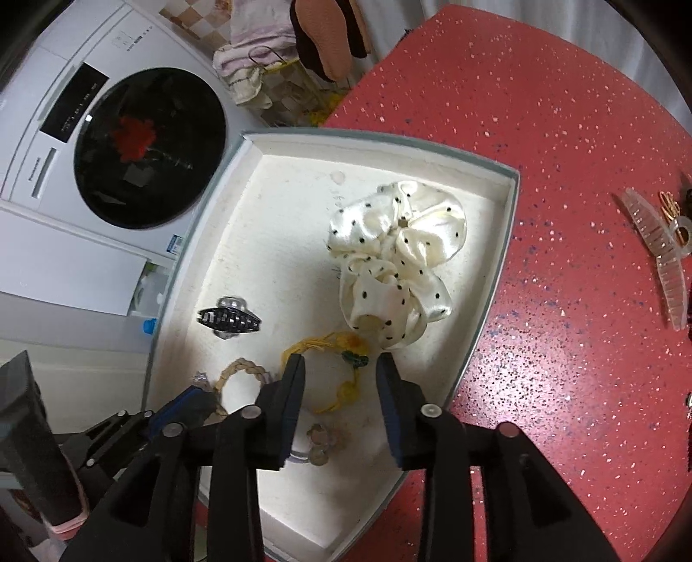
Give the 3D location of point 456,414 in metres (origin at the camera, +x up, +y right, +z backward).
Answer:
(-0.068, 0.067, -0.131)

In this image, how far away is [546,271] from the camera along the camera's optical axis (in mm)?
123

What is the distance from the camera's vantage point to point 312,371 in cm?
16.0

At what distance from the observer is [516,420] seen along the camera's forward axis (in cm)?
11.6

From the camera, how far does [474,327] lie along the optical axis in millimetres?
111

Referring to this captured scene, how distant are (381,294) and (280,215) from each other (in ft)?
0.411

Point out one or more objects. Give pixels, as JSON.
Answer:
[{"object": "cream polka-dot scrunchie", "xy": [398, 259]}, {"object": "red table", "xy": [562, 172]}, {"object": "yellow hair tie", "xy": [325, 346]}]

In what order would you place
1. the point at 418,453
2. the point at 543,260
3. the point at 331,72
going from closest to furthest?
the point at 418,453, the point at 543,260, the point at 331,72

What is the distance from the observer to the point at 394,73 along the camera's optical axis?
18.3 centimetres

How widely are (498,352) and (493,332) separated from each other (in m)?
0.012

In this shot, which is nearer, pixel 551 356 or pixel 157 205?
pixel 551 356

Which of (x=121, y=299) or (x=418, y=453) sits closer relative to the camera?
(x=418, y=453)

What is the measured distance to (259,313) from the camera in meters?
0.182

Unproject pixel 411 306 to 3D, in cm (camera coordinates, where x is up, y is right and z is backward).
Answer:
(-0.4, 3.1, -11.1)

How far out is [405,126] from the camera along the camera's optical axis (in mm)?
170

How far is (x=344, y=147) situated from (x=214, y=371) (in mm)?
193

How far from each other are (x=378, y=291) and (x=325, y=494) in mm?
147

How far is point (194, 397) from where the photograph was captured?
0.160 m
